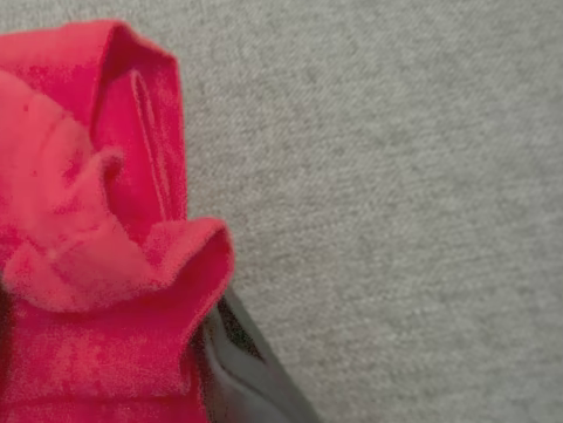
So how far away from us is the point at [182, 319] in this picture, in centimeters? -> 9.0
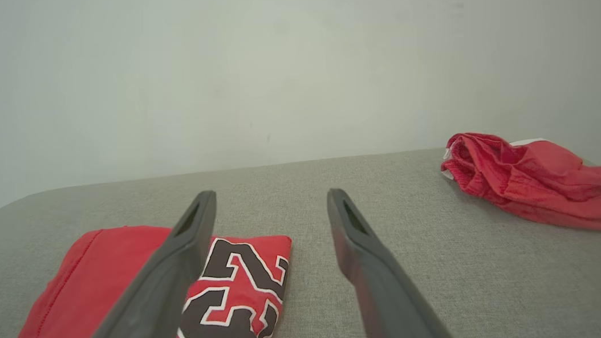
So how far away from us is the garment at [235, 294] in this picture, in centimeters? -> 19.4
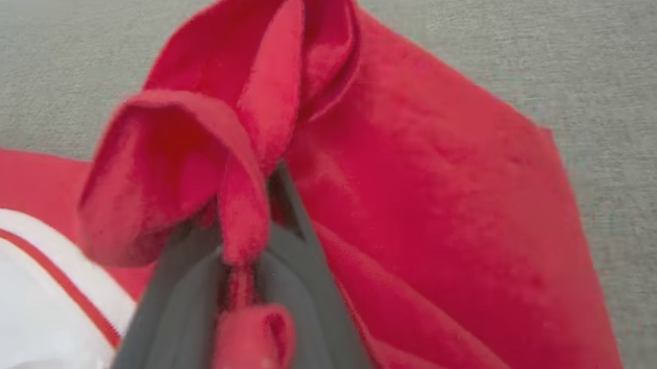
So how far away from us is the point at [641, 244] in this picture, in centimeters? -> 17.3
